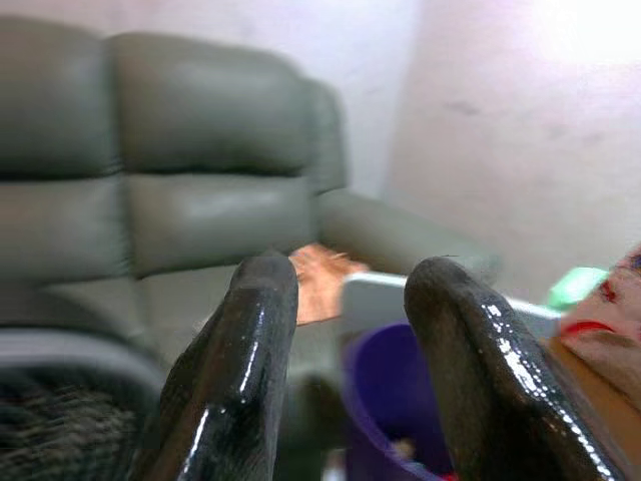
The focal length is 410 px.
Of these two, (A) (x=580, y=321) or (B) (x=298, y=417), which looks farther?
(B) (x=298, y=417)

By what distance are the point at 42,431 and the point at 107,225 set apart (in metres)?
0.86

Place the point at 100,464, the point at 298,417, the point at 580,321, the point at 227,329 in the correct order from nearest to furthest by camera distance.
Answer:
the point at 227,329, the point at 100,464, the point at 580,321, the point at 298,417

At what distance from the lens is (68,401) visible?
21.0 cm

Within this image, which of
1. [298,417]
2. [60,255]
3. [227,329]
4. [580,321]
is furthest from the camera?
[60,255]

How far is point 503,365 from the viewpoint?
0.200ft

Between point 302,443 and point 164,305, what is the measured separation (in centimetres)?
41.2

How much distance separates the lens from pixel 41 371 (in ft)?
0.63

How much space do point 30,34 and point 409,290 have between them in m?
1.14

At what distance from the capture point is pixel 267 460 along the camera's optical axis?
6.6 centimetres

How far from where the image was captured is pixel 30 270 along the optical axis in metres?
0.89

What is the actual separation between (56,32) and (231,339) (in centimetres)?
116.7

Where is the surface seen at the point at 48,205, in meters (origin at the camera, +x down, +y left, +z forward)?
(-0.075, 0.623, 0.917)

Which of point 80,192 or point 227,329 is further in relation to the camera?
point 80,192

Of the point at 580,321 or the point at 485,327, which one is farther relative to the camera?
the point at 580,321

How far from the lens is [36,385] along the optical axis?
19.2 centimetres

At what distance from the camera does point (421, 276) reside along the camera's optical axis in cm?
9.6

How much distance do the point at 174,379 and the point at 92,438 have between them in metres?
0.22

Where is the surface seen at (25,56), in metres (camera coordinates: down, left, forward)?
(-0.397, 0.645, 0.879)

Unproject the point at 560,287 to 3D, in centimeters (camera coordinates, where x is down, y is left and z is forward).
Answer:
(10.3, -51.2, 86.0)

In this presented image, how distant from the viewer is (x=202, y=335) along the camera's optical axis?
68mm

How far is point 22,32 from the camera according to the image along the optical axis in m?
0.89

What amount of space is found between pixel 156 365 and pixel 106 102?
0.91m
